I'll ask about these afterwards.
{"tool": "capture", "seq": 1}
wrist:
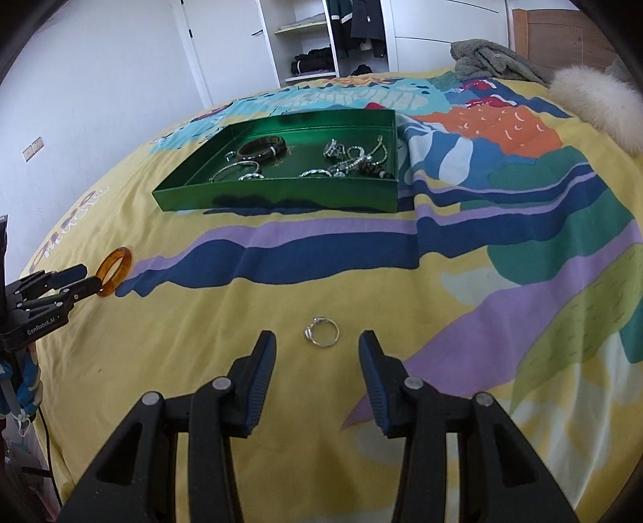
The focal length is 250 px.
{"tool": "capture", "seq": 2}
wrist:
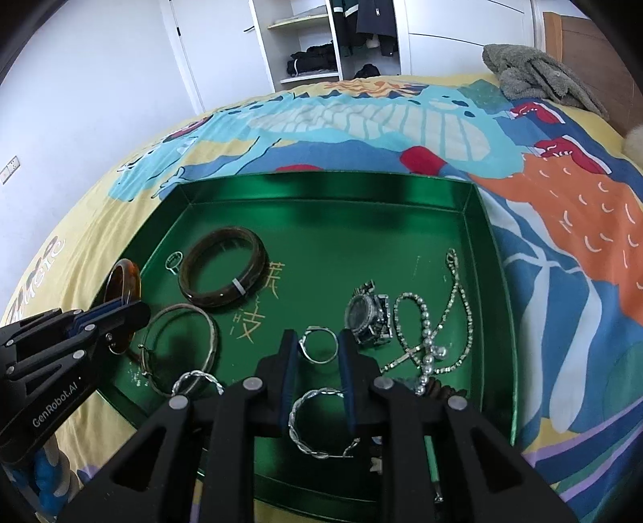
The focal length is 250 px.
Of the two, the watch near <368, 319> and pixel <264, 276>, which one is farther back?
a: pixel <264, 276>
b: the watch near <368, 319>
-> a: pixel <264, 276>
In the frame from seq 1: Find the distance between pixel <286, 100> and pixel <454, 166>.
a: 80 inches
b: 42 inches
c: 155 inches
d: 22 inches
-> d: 22 inches
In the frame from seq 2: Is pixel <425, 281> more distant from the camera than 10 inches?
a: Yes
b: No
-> b: No
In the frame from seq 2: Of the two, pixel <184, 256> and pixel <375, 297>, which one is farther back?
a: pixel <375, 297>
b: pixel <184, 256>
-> b: pixel <184, 256>
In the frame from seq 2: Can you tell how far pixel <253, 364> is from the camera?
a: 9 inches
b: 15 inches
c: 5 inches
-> c: 5 inches
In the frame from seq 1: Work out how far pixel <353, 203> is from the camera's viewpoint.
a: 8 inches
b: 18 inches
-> a: 8 inches
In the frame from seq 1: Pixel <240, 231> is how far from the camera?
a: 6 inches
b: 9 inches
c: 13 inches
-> b: 9 inches
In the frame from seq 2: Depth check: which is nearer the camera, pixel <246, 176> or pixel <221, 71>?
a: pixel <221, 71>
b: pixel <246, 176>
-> b: pixel <246, 176>
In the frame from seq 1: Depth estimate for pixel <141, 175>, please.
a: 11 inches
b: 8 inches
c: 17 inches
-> c: 17 inches
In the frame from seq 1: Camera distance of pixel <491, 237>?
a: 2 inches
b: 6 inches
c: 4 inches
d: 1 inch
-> b: 6 inches
